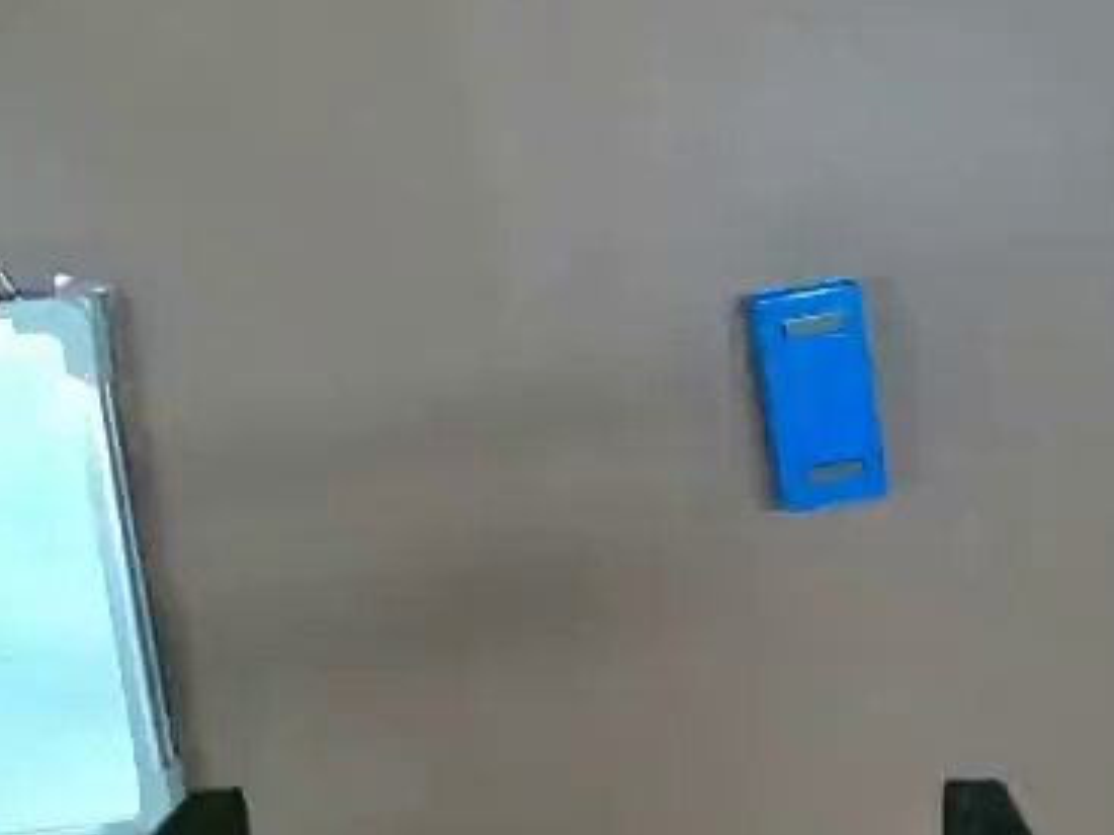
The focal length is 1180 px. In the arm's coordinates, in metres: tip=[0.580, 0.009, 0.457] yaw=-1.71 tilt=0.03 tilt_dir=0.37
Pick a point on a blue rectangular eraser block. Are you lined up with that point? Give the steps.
Blue rectangular eraser block: at (805, 329)
Spot straight below the gripper: (669, 404)
Offset right in the image ≈ 0.066 m
Offset up in the image ≈ 0.040 m
Image right, in the arm's axes = (cos(yaw), sin(yaw)) = (cos(-1.71), sin(-1.71)) = (-0.139, -0.990)
Image up, in the arm's axes = (-sin(yaw), cos(yaw)) = (0.990, -0.139)
Move = offset right * image right + offset up * image up = 0.066 * (-0.139, -0.990) + 0.040 * (0.990, -0.139) = (0.030, -0.071) m
Goal = tip + move = (0.580, 0.009) + (0.030, -0.071) = (0.610, -0.062) m
Length of the move = sqrt(0.030^2 + (-0.071)^2) = 0.077 m
Lined up (within 0.02 m)? 0.077 >= 0.02, so no
